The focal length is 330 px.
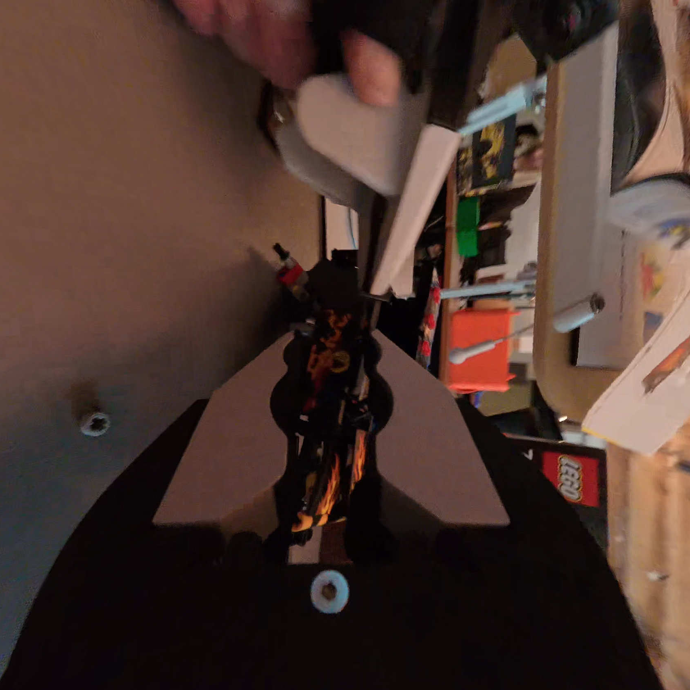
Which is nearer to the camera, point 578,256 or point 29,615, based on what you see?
point 29,615

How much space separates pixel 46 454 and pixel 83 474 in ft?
0.044

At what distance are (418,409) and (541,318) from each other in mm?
180

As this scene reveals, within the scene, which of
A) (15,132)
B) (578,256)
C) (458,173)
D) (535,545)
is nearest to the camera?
(535,545)

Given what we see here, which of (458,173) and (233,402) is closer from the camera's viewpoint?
(233,402)

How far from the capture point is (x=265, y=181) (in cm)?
19.1

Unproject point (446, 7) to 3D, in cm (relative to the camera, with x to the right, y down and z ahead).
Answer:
(3.3, -11.0, 11.7)

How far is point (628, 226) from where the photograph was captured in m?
0.240

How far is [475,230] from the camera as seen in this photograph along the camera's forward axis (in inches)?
72.16

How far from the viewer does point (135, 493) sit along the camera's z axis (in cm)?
6.4

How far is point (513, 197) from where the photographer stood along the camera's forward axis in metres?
1.920

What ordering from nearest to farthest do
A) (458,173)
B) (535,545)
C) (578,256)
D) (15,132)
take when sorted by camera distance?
1. (535,545)
2. (15,132)
3. (578,256)
4. (458,173)

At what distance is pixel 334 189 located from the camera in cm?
15.5

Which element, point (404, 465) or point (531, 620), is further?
point (404, 465)

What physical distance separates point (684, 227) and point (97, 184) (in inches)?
13.45

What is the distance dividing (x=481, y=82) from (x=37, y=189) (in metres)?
0.143

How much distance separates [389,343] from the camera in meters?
0.120

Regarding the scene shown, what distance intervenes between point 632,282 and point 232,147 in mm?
279

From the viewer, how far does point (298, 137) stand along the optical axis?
148 mm

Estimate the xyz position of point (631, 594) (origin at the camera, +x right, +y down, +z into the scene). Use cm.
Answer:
(429.8, 377.1, 487.7)

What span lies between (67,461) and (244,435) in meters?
0.065

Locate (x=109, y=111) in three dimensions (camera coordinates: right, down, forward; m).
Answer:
(-0.078, -0.077, 0.112)

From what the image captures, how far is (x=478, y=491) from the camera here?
68 mm
